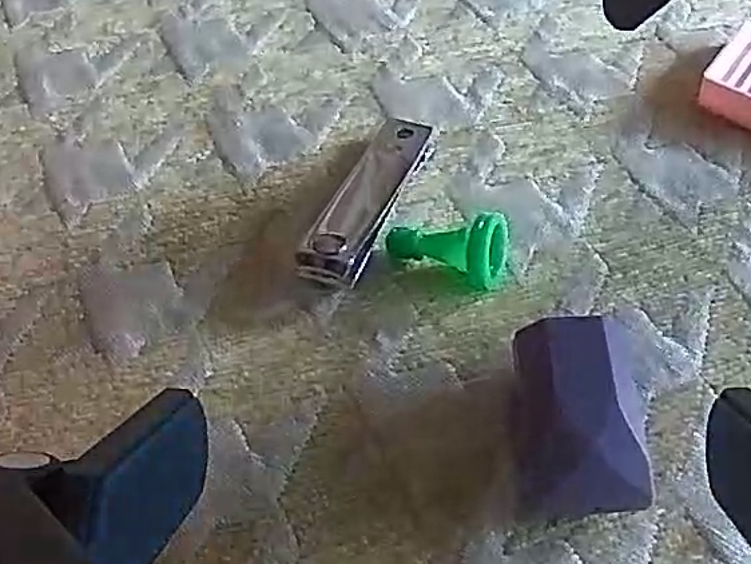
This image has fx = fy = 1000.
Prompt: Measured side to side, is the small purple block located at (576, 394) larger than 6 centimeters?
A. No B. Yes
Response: A.

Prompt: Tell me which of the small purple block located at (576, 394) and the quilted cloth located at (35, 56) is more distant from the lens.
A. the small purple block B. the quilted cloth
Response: B.

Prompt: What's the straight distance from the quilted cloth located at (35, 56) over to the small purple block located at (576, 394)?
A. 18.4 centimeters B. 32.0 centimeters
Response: A.

